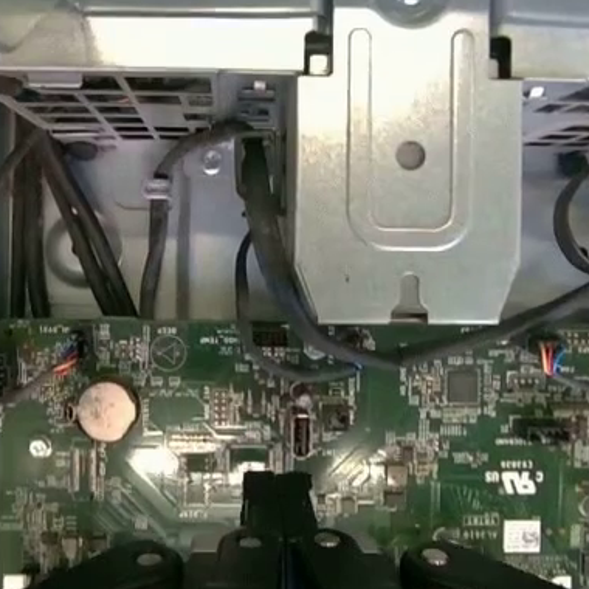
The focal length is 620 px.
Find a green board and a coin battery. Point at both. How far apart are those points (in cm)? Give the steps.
Green board: at (475, 422), depth ~ 21.4 cm
Coin battery: at (107, 409), depth ~ 20.6 cm
Offset across the image ~ 12.7 cm
Depth offset = 21.4 - 20.6 = 0.8 cm
Distance = sqrt(offset across the image**2 + depth offset**2) = sqrt(12.7**2 + 0.8**2) = 12.7 cm
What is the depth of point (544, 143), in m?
0.213
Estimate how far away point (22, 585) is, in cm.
20.1
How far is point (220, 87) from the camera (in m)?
0.144
